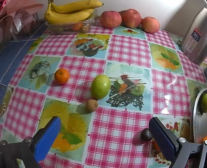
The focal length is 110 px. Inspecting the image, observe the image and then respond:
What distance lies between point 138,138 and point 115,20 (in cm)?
36.1

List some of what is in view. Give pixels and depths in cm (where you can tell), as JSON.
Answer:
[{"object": "orange", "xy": [62, 76], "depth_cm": 22.0}, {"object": "bouquet", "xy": [9, 8]}, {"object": "small brown fruit", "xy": [91, 105], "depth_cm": 19.5}, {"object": "green fruit", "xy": [100, 87], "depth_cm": 19.8}, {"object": "dark plum", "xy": [146, 134], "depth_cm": 16.7}, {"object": "steel kettle", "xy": [205, 32]}]

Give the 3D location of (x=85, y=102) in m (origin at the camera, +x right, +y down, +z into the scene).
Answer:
(-0.037, 0.040, 0.218)

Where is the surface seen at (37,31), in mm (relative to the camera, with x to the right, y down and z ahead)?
(-305, -248, 376)

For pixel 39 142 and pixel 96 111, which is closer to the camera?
pixel 39 142

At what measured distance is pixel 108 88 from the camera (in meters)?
0.209

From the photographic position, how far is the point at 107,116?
0.205 metres

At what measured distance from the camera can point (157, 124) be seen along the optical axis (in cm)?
8.9

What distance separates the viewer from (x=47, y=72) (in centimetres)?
25.7

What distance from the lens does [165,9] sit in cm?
29.5

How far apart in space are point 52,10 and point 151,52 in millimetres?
387

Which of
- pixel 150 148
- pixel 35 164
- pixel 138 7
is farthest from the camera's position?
pixel 138 7

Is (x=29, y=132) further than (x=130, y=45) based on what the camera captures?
No

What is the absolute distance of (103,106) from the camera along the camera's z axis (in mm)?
215

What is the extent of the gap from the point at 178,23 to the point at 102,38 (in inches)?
14.10

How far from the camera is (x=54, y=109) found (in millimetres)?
209

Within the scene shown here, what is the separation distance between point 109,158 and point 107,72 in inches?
7.53

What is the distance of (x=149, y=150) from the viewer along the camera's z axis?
167 millimetres
